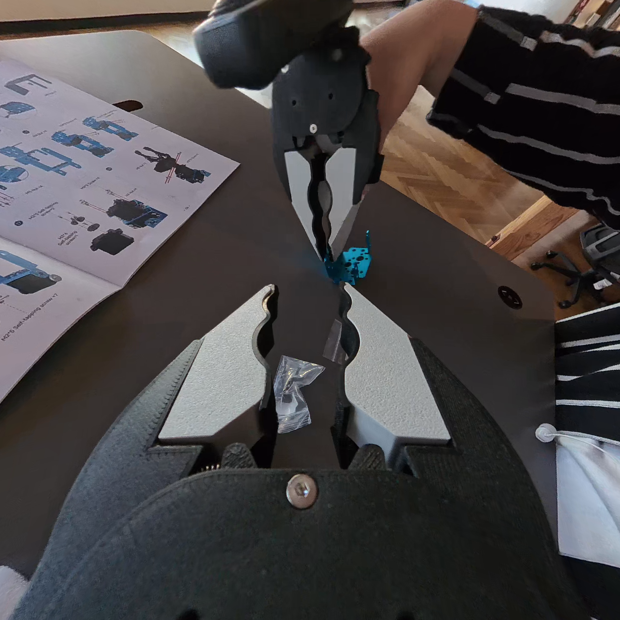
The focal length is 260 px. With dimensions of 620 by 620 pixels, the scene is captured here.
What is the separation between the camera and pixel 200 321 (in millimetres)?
210

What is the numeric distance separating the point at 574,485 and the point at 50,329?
16.06 inches

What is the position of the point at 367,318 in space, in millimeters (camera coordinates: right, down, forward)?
(23, 3, 105)

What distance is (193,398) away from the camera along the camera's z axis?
7.3cm

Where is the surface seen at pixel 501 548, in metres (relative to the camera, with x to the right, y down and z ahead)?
(0.032, 0.039, 0.043)

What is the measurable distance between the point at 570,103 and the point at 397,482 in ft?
1.024

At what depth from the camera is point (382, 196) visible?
37.2 cm

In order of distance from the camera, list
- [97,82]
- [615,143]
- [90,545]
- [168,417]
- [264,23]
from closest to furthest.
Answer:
[90,545]
[168,417]
[264,23]
[615,143]
[97,82]

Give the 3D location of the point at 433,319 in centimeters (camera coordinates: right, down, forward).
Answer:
(13.3, 1.1, 28.0)

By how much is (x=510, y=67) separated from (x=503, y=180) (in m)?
4.089

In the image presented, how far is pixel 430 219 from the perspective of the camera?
37.6 cm

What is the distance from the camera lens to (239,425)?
6.7cm

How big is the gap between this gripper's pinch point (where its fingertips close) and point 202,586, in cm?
12.7

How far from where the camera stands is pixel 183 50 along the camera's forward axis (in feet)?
8.545

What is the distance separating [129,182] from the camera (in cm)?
25.9

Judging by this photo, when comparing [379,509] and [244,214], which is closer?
[379,509]

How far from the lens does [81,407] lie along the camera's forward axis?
0.162 meters

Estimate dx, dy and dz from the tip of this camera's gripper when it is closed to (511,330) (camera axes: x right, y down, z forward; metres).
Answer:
(0.236, 0.038, 0.152)

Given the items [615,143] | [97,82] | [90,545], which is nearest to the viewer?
[90,545]

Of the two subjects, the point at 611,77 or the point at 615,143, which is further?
the point at 615,143

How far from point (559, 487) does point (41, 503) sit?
366 millimetres

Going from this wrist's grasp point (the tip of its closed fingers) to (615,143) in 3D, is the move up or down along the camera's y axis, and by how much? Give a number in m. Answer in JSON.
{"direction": "up", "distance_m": 0.122}

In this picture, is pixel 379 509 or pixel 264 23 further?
pixel 264 23

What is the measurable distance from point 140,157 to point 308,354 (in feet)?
0.915

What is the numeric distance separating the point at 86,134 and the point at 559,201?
50.8 cm

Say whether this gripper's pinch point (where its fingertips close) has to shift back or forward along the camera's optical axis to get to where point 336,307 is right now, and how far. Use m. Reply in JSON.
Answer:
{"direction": "forward", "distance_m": 0.100}

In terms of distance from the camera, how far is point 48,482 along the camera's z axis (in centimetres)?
14.2
